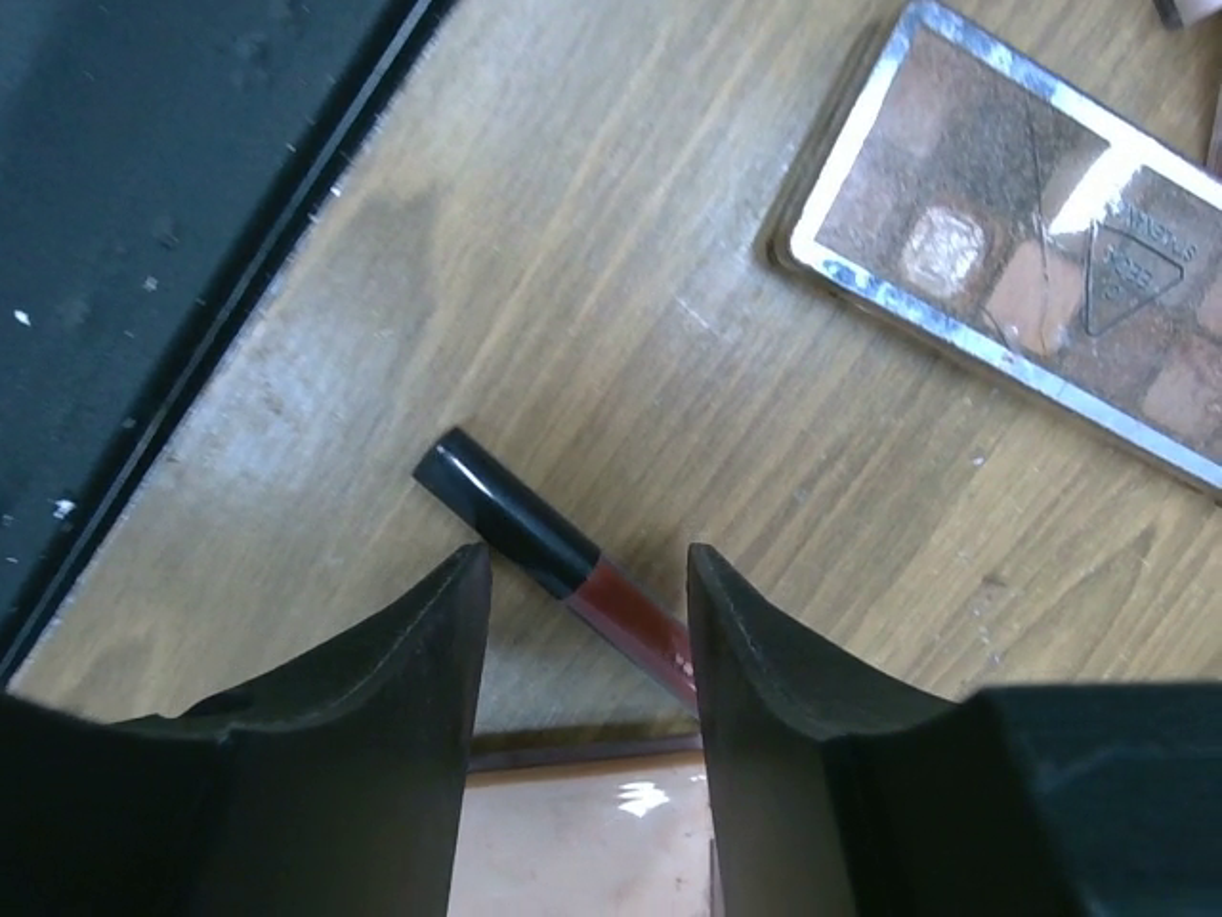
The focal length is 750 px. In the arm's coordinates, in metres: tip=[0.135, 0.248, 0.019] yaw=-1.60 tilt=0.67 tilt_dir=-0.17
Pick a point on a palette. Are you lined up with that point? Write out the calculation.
Palette: pixel (974, 199)
Spot straight below the gripper: (585, 561)
Gap right in the image ≈ 0.076 m
Gap up in the image ≈ 0.069 m
Image right, in the arm's axes = (cos(yaw), sin(yaw)) = (cos(-1.60), sin(-1.60)) = (-0.029, -1.000)
Image up, in the arm's axes = (-sin(yaw), cos(yaw)) = (1.000, -0.029)
Move = gap right · image right + gap up · image up = 0.076 · (-0.029, -1.000) + 0.069 · (1.000, -0.029) = (0.067, -0.078) m
New position = tip + move = (0.135, 0.248) + (0.067, -0.078) = (0.202, 0.170) m
Distance to move = √(0.067² + (-0.078)²) = 0.103 m
Lined up (within 0.02 m)? 0.103 ≥ 0.02, so no
